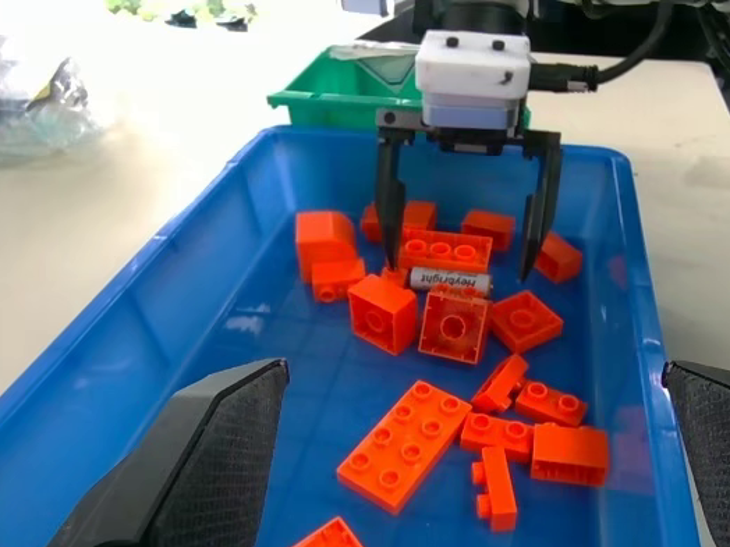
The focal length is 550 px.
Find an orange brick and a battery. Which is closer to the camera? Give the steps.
Orange brick: at (396, 455), depth ≈ 22.4 cm
Battery: at (424, 279), depth ≈ 30.3 cm
Depths: 22.4 < 30.3
Closer: orange brick
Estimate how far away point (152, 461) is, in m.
0.064
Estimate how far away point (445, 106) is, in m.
0.229
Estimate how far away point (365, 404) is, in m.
0.254
